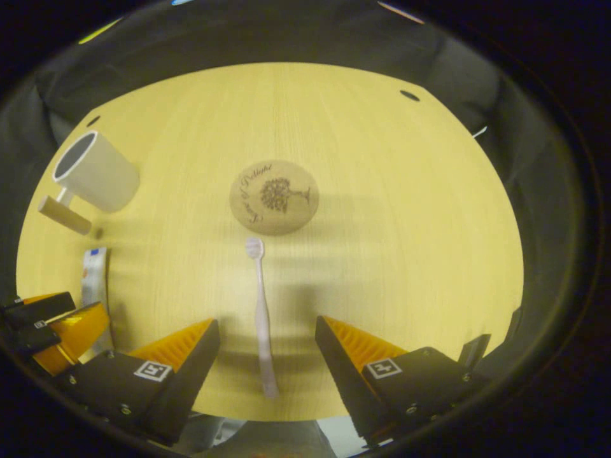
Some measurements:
### The surface at [172, 124] or the coaster at [273, 196]: which one is farther away from the camera?
The surface at [172, 124].

### Estimate the true distance between the cup at [93, 170] and the coaster at [273, 196].
About 22.7 cm.

### How far does the cup at [93, 170] lie from the point of view of this shot?
About 13.6 cm.

### So how far away from us is the surface at [346, 191] in this picture?
About 24.8 cm.

### What's the distance from my viewpoint to the surface at [326, 268]?
About 21.2 cm.

